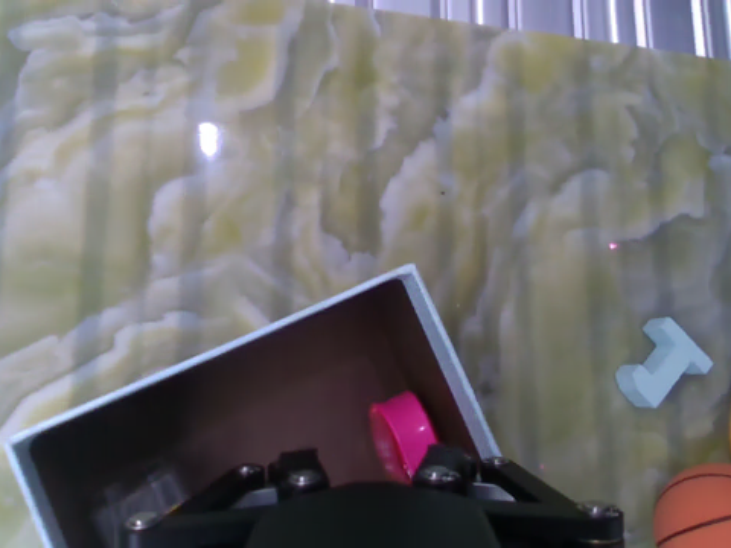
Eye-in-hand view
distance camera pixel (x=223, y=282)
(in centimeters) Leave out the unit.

30.4

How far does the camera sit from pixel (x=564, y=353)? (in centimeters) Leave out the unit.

33.7

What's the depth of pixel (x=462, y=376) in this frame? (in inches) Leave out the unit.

9.7

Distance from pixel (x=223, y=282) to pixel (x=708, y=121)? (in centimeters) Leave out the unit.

27.9

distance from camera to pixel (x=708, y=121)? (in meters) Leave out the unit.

0.380

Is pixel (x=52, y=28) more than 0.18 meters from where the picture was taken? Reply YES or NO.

YES

